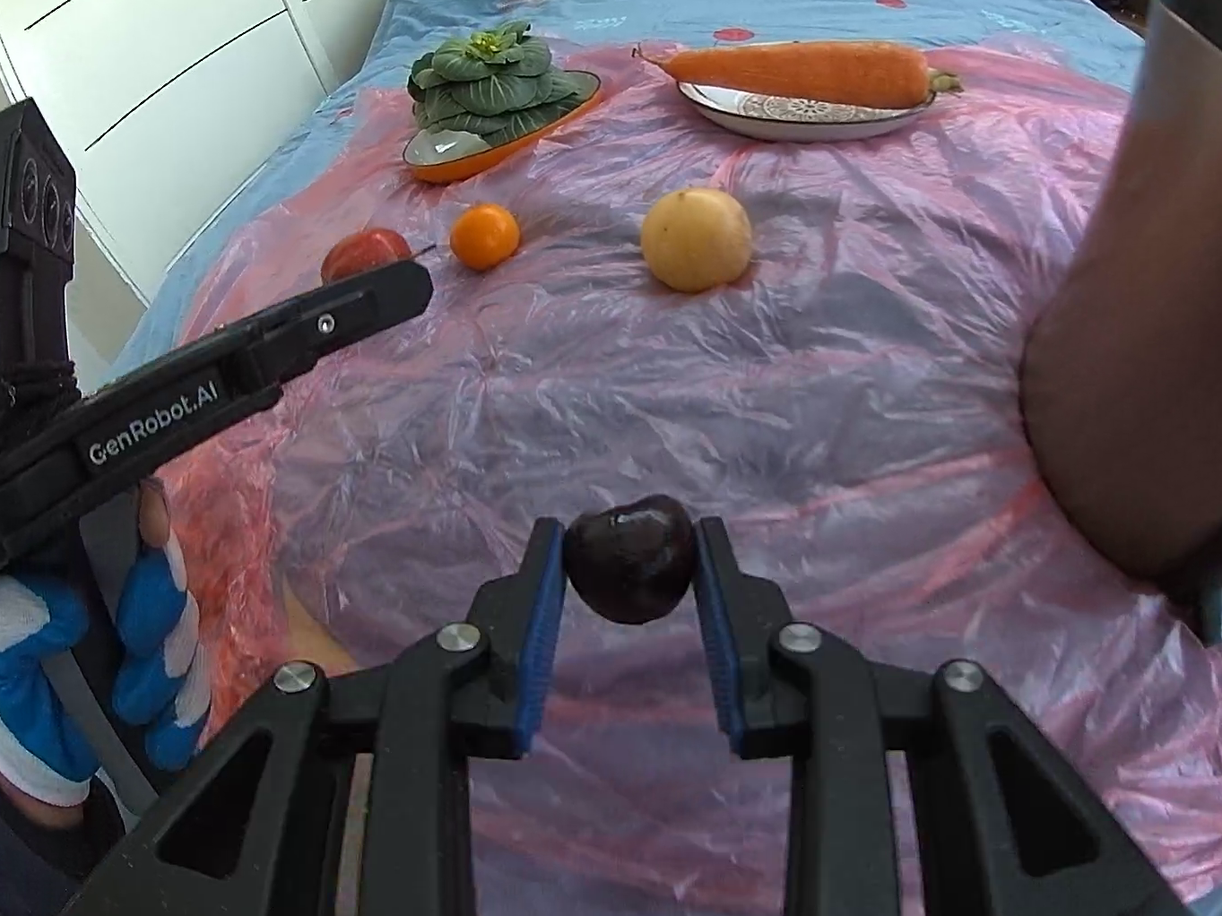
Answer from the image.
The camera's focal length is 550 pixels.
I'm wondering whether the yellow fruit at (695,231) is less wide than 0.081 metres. yes
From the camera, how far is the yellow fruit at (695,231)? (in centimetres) roughly 22.9 centimetres
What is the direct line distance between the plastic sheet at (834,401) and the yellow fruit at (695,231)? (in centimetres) roughly 9.4 centimetres
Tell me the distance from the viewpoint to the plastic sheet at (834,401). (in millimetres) roughly 187 millimetres
